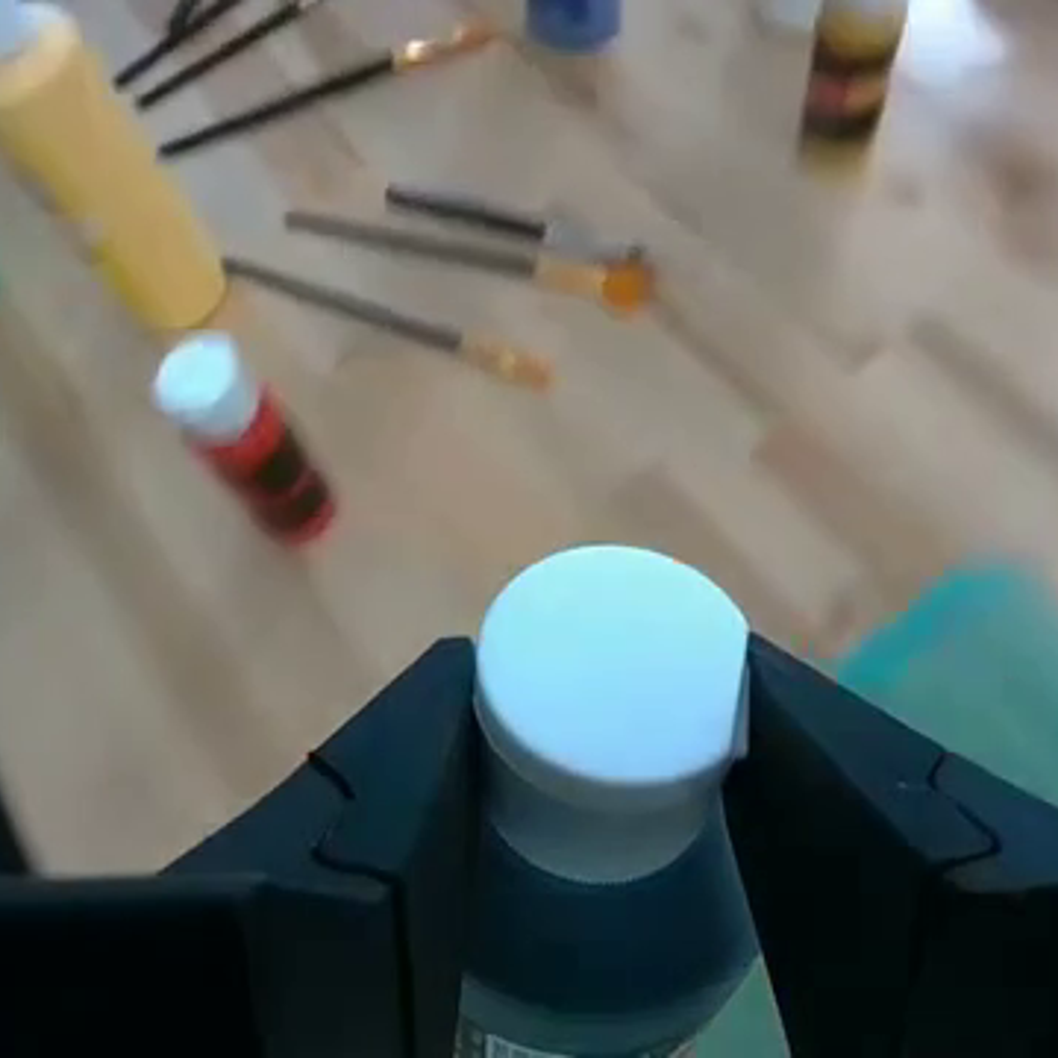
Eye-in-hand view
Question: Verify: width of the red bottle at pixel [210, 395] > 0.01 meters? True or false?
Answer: True.

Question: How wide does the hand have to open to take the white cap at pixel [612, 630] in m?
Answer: 0.024

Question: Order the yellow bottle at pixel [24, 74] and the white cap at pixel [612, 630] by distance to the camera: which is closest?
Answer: white cap

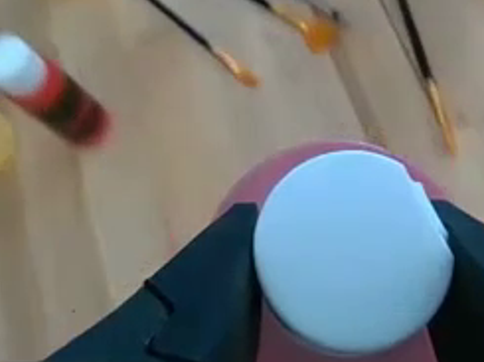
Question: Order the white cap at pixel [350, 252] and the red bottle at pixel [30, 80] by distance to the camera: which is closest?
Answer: white cap

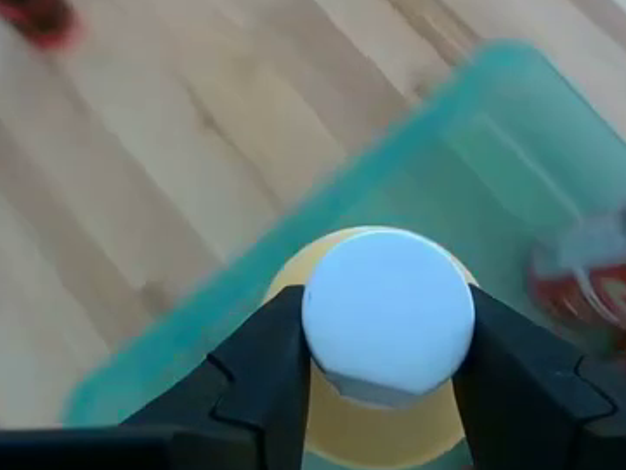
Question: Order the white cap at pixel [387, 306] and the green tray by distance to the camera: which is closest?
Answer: white cap

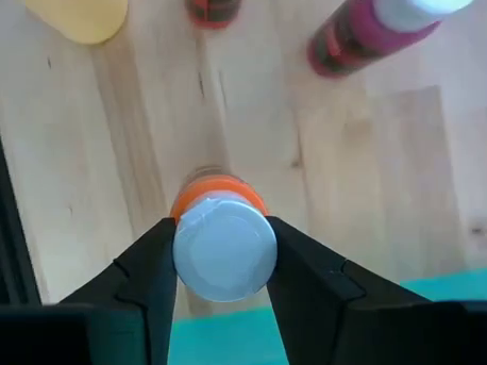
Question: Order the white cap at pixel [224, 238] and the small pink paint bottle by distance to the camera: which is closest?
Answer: white cap

